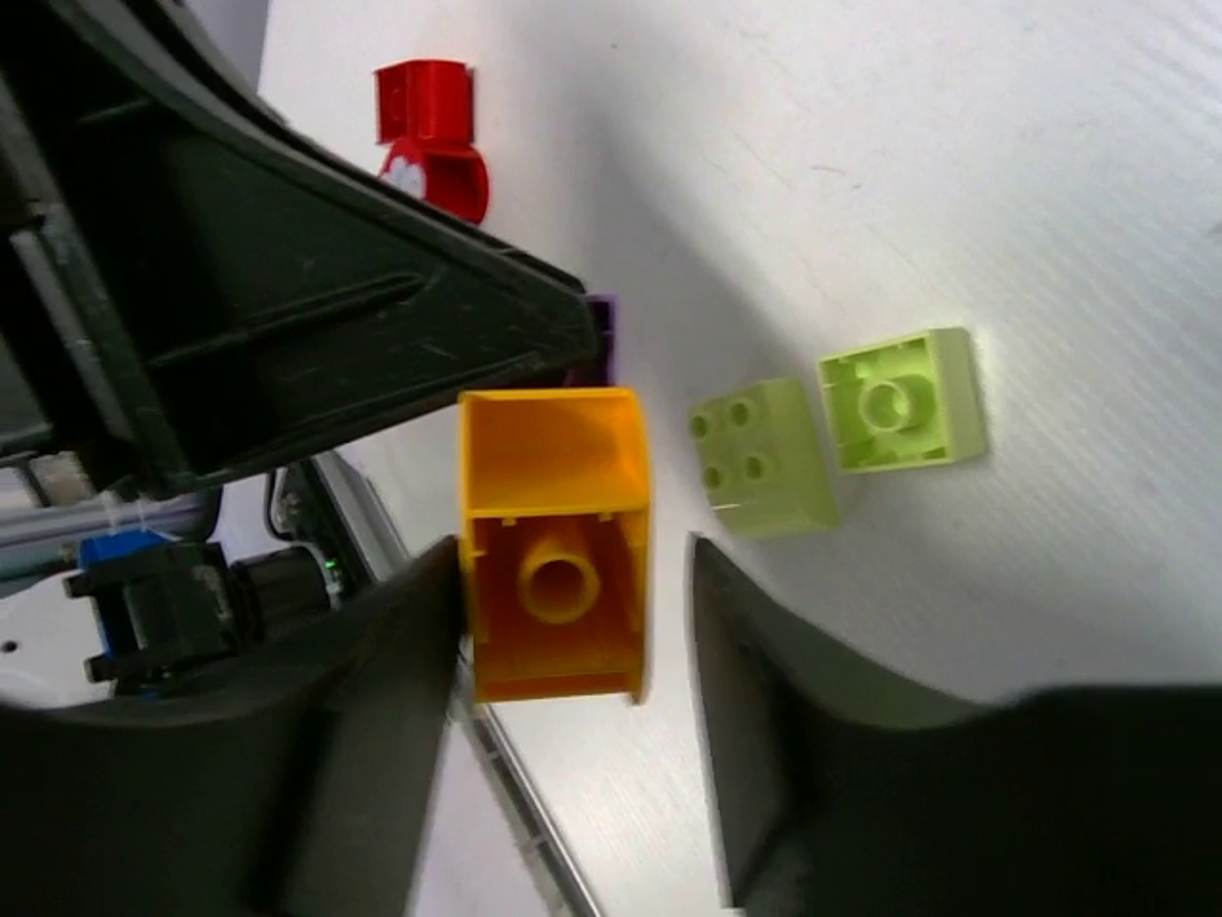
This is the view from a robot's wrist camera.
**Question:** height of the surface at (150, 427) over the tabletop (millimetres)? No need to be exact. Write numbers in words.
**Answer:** one hundred sixty-nine millimetres

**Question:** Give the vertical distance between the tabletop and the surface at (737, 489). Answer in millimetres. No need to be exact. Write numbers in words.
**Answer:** nineteen millimetres

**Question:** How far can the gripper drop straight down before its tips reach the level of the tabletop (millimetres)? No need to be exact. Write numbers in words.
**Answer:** one hundred five millimetres

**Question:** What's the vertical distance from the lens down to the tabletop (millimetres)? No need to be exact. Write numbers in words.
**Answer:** one hundred ninety-six millimetres

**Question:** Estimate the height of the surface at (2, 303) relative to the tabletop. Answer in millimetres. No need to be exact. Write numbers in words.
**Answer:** one hundred eighty-five millimetres

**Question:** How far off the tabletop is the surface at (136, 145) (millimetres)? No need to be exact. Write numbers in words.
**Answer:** one hundred sixty-four millimetres

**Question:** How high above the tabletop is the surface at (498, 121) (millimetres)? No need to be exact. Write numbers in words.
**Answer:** zero millimetres

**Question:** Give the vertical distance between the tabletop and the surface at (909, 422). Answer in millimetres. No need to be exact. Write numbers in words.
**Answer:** twenty-one millimetres

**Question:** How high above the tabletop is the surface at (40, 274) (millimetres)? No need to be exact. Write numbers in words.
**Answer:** one hundred eighty millimetres

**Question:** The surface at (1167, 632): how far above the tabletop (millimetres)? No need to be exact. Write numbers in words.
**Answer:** zero millimetres

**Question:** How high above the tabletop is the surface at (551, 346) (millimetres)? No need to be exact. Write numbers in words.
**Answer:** one hundred four millimetres

